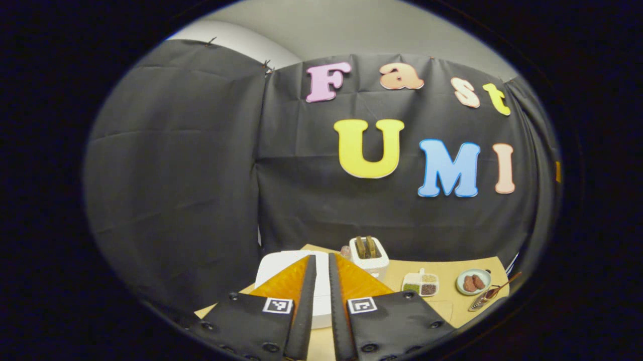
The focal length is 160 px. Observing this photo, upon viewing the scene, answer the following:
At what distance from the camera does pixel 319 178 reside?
2.849ft

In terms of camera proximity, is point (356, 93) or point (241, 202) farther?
point (241, 202)

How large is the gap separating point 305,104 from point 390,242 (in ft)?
3.452

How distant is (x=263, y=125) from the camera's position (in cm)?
99.5

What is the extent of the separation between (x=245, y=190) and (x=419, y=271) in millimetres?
1110

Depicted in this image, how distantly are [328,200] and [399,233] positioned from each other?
1.435 ft

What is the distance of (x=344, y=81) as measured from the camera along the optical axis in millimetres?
776

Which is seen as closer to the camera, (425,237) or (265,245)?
(425,237)

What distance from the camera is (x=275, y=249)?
103.4 cm

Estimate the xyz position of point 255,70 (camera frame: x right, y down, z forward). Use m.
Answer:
(-0.519, -1.012, 0.864)

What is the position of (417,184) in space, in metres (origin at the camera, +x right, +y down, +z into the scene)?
(0.462, 0.004, 0.683)

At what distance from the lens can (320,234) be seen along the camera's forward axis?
888mm

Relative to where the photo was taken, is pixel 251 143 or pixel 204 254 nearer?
pixel 204 254

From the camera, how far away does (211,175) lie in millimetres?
709

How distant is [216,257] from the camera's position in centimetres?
68.5

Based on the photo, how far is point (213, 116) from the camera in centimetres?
67.3

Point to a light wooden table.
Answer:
(452,265)

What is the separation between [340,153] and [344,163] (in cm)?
6.0
